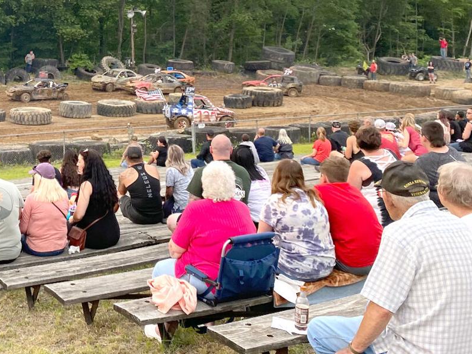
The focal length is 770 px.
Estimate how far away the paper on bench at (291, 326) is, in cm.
535.9
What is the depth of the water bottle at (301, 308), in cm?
523.8
